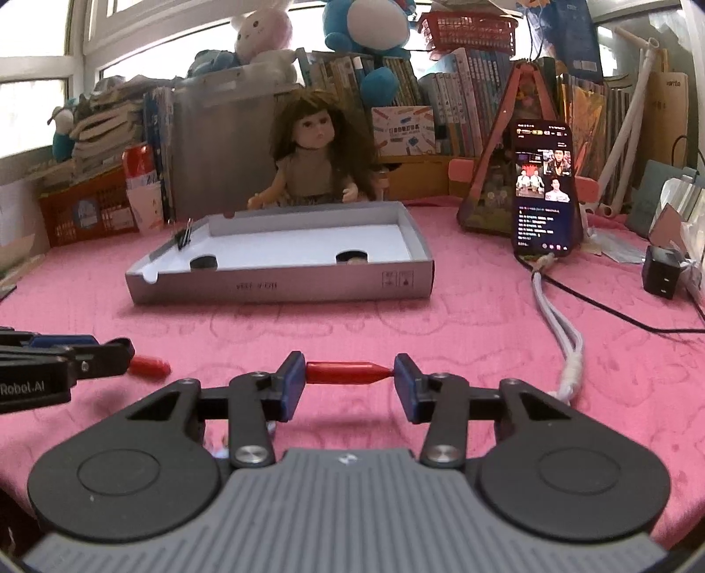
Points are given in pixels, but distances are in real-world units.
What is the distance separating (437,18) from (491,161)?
39.1 cm

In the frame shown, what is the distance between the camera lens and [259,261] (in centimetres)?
37.7

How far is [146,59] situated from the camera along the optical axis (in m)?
0.650

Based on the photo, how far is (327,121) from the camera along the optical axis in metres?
0.487

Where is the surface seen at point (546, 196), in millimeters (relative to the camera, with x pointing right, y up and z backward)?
(235, 101, -332)

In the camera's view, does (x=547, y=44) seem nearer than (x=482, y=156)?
No

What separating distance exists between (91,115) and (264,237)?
0.573 m

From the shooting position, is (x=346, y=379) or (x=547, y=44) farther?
(x=547, y=44)

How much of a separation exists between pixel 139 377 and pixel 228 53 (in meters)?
0.654

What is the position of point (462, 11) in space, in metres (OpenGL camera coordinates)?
(0.231, 0.552, -0.473)

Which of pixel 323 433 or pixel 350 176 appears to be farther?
pixel 350 176

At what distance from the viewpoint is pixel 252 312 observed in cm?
27.3

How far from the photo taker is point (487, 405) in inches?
3.35

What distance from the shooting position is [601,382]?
16.2cm

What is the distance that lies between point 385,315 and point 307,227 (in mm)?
262

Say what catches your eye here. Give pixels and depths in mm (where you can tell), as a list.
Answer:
- phone [544,192]: 333 mm
- black charger [661,273]
- doll [311,159]: 513 mm

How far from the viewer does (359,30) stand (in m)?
0.519

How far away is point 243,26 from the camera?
56.2 centimetres
